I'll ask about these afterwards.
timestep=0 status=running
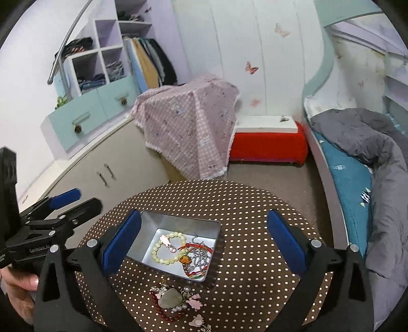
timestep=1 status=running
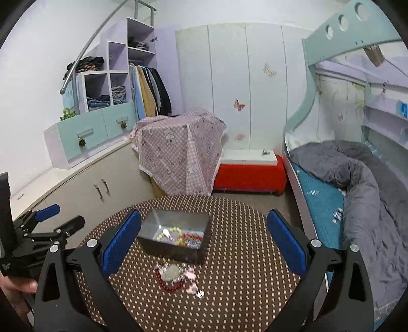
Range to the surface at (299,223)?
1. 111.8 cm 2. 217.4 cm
1. 111.8 cm

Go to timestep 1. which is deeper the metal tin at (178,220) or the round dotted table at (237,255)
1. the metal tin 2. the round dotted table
1. the metal tin

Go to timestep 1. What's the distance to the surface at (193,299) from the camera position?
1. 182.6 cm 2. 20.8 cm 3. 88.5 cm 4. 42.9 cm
2. 20.8 cm

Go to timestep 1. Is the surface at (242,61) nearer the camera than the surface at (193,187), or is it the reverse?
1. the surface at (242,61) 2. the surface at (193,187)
2. the surface at (193,187)

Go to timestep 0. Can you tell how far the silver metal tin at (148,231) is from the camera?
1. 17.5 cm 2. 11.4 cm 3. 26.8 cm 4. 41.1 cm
3. 26.8 cm

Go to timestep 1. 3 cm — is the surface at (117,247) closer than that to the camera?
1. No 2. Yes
1. No

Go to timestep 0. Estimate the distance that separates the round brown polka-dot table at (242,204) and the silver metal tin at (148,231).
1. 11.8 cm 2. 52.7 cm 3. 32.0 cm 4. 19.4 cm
4. 19.4 cm

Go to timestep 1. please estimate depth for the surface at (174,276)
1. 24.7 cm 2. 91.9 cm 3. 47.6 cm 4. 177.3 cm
1. 24.7 cm

